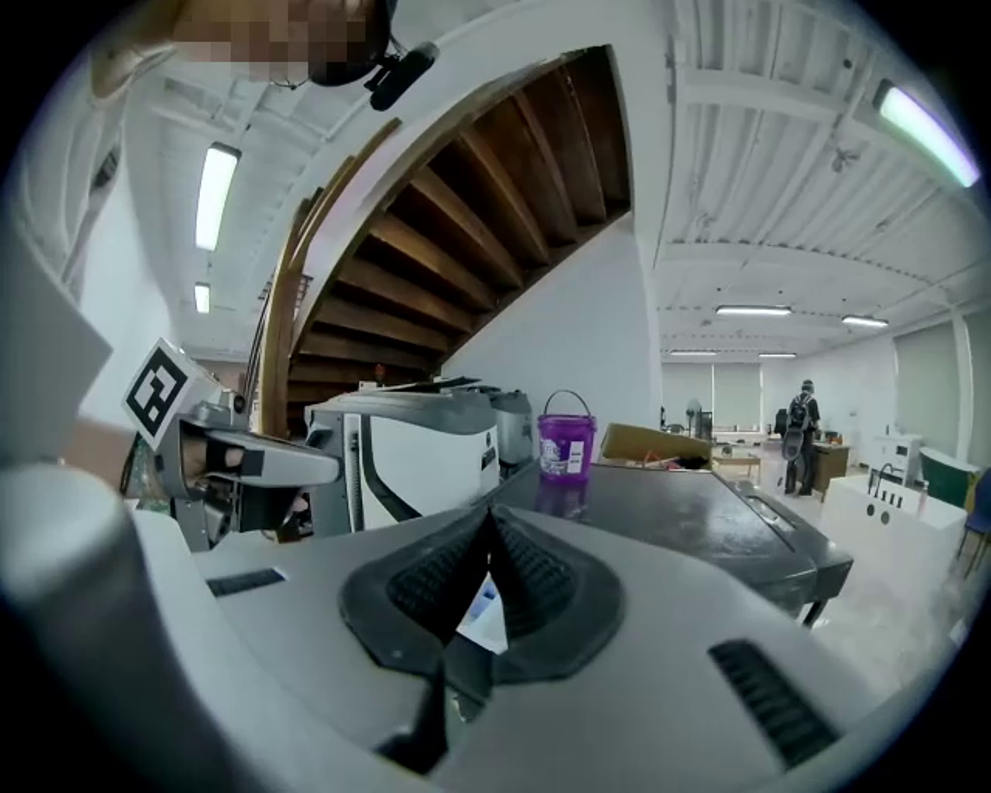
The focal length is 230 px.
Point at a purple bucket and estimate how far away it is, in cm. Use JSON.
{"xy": [565, 435], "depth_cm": 57.6}
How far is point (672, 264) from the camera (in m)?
1.834
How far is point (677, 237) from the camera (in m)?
1.680
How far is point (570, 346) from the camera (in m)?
1.671
